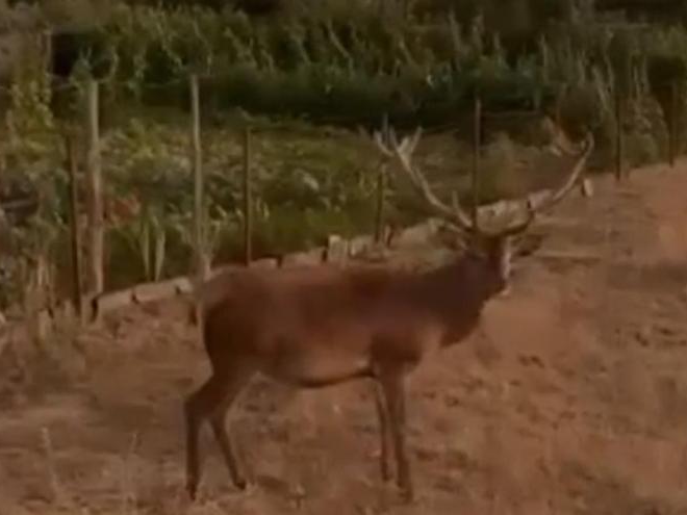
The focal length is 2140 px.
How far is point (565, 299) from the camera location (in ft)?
35.5

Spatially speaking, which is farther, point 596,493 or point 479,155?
point 479,155

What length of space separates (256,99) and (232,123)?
0.90 metres

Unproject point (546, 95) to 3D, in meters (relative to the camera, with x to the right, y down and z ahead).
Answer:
(1.73, -1.38, 18.11)

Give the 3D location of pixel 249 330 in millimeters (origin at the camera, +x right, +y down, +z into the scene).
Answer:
(-317, 245, 7188)

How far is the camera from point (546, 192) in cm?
1388

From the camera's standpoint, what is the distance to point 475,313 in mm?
7760

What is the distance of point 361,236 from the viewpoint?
12398 mm

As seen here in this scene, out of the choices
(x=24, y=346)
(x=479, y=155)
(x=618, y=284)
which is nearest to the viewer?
(x=24, y=346)

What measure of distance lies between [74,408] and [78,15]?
14547 millimetres

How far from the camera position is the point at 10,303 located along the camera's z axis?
9.72 meters

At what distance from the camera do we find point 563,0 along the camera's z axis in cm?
2210

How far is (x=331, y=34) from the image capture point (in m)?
21.3

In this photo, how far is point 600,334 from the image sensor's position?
10033 millimetres

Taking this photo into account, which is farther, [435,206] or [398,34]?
[398,34]

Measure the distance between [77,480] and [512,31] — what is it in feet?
48.7

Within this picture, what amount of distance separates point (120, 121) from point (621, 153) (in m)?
4.92

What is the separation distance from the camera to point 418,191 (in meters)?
8.90

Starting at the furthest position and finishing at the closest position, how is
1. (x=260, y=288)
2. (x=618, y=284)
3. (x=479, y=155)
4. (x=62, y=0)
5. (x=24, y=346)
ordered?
(x=62, y=0)
(x=479, y=155)
(x=618, y=284)
(x=24, y=346)
(x=260, y=288)

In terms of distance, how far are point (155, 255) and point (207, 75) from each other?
380 inches

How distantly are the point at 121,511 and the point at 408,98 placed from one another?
1199 centimetres

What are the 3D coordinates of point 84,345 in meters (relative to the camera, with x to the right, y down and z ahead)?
(-1.14, 0.39, 9.45)

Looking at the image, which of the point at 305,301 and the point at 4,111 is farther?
the point at 4,111
